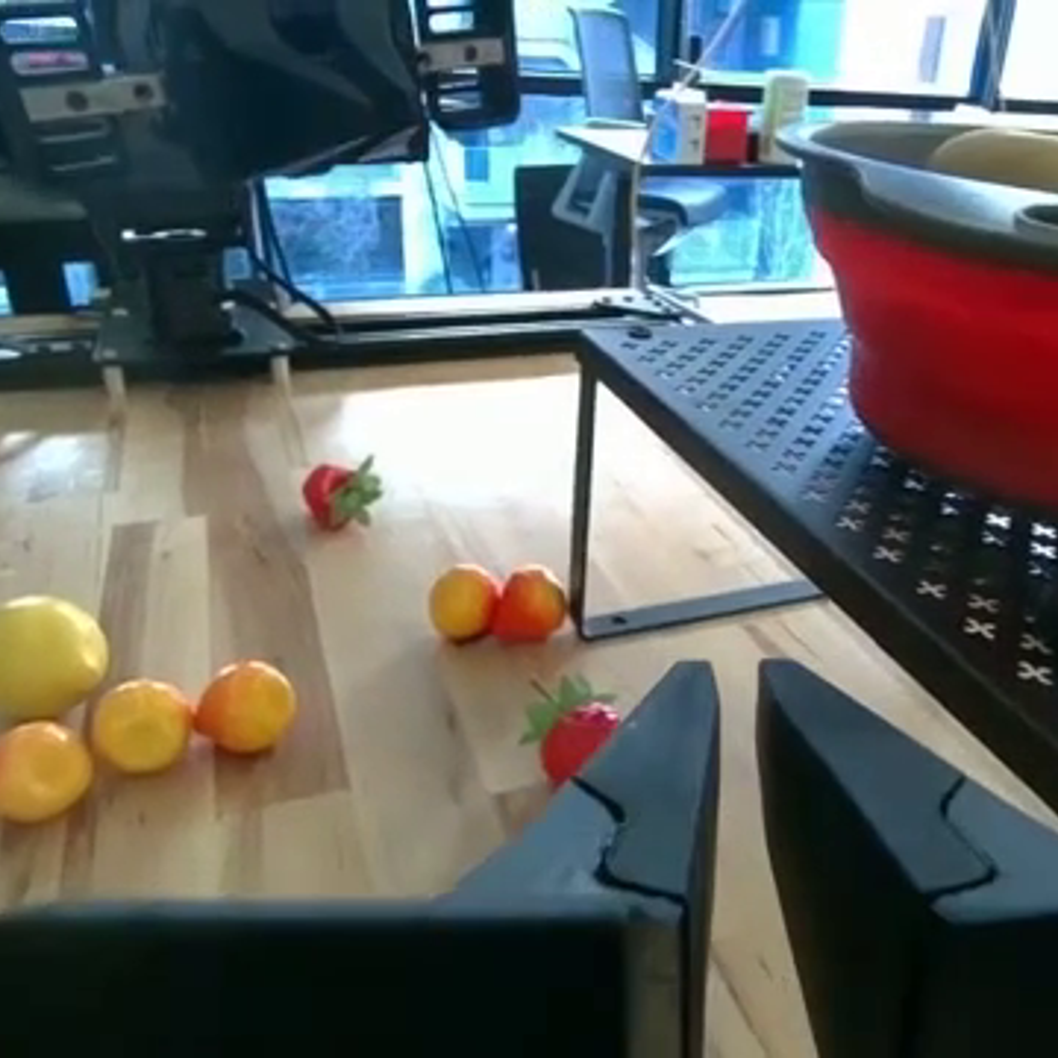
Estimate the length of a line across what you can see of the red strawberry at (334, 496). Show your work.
Actual size ≈ 3.8 cm
Endpoints: (307, 502), (379, 488)
Size in the image = √((379 − 307)² + (502 − 488)²) = 73 px
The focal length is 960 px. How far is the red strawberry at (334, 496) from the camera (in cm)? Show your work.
Depth = focal length × actual size ÷ size in the image = 960 × 3.8 ÷ 73 = 50.0 cm
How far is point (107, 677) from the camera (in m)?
0.376
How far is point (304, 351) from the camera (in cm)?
70.8
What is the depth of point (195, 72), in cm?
30.5
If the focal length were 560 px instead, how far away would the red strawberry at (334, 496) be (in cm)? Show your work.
Depth = focal length × actual size ÷ size in the image = 560 × 3.8 ÷ 73 = 29.2 cm
